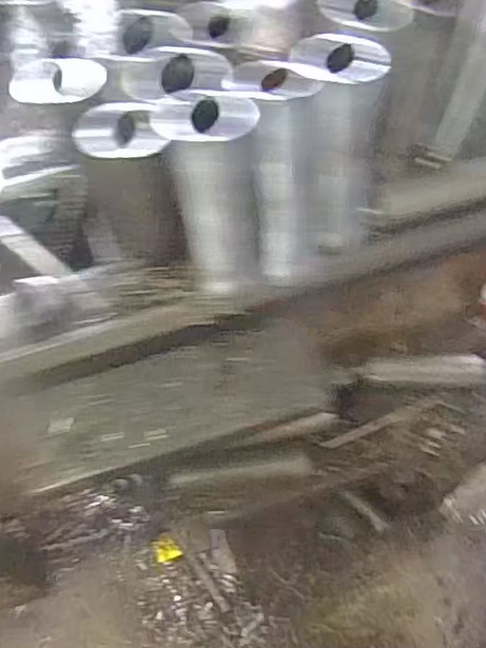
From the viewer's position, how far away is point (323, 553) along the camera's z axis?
1.215m

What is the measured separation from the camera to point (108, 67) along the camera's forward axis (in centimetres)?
46.4

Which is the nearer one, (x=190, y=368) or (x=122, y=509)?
(x=190, y=368)

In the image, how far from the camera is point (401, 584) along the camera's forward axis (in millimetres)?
1228

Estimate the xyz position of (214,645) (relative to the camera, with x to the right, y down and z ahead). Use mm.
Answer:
(-57, 640, 1179)

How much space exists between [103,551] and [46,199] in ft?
2.926

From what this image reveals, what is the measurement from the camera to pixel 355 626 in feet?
3.908

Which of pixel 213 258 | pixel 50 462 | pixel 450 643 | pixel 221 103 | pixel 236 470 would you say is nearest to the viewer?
pixel 221 103

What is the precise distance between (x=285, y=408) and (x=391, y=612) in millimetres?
791

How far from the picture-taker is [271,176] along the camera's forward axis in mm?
492

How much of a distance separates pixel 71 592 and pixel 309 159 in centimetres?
110.3

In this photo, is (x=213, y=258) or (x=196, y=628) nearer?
(x=213, y=258)

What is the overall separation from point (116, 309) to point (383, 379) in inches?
15.06

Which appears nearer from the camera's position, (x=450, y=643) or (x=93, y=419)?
(x=93, y=419)

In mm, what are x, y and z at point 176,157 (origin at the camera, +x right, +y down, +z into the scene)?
(-49, -121, 445)

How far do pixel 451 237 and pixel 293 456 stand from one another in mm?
330

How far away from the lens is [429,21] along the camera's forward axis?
19.87 inches

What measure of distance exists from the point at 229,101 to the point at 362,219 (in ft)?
0.709

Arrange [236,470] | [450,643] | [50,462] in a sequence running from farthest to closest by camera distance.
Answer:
[450,643] → [236,470] → [50,462]

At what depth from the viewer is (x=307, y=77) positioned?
17.33 inches

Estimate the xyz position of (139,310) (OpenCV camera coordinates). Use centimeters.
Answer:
(-9.8, -1.3, 56.8)

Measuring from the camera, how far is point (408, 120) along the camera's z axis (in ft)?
1.899

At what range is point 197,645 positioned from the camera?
3.885 ft
